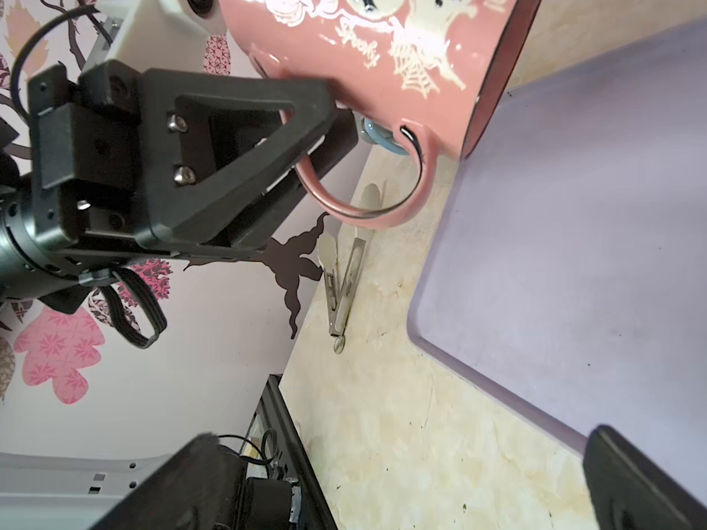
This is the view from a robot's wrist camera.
> State the up/down offset of the pink mug located at <386, 3> from the gripper's pointing line in the gripper's frame. Roughly is fine. Don't use digits.
Up by ninety-seven millimetres.
> Give the horizontal offset in the image from the fingertips to the pink mug located at <386, 3>. Roughly is fine. Don't use digits.
Left by eight millimetres.
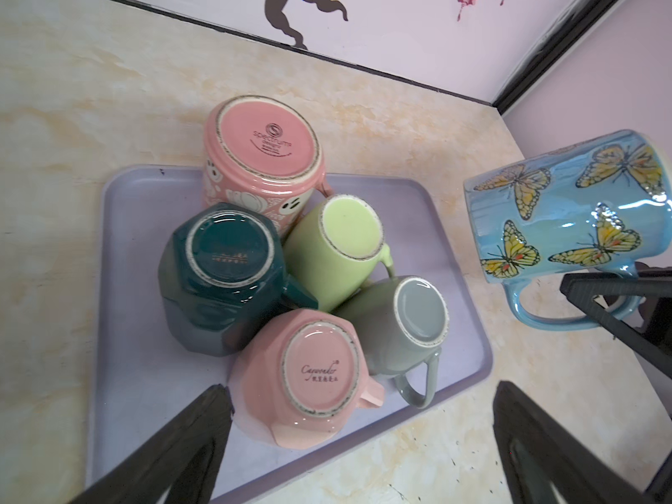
> Give the horizontal offset in the image from the fingertips to the pink faceted mug located at <300, 382>. Roughly is fine. Don't use digits.
Left by thirty-one millimetres.
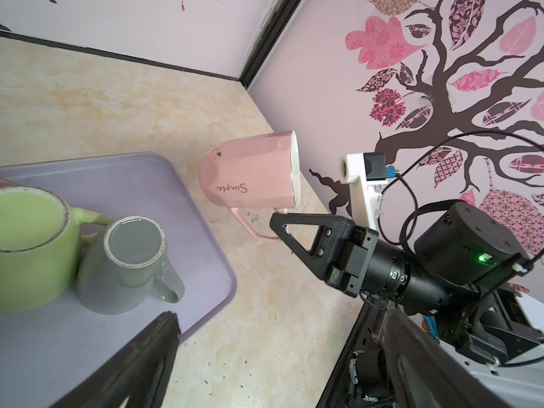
> Give the horizontal offset in the image from the fingertips to the lilac tray located at <20, 357>. Roughly is fine. Don't use digits.
Left by two hundred thirty-three millimetres.
